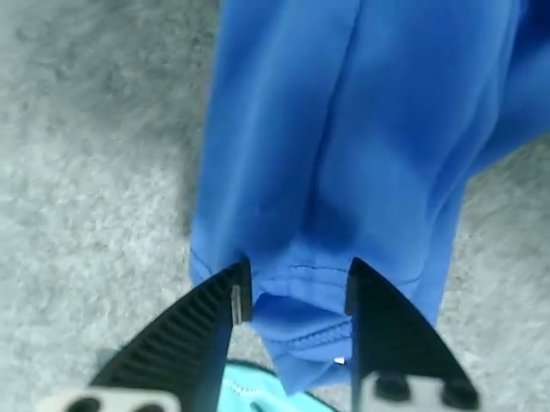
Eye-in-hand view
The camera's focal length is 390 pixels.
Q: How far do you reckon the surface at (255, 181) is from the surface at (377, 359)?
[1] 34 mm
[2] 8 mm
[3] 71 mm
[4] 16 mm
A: [3] 71 mm
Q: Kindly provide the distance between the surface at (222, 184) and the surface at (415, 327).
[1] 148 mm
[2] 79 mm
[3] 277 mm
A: [2] 79 mm
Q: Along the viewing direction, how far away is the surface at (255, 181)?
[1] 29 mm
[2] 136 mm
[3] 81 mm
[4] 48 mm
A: [2] 136 mm
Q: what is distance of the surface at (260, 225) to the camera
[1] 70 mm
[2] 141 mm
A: [2] 141 mm
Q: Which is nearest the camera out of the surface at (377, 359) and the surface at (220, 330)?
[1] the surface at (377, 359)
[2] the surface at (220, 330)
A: [1] the surface at (377, 359)
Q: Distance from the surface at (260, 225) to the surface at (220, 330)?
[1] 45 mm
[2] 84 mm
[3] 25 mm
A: [1] 45 mm
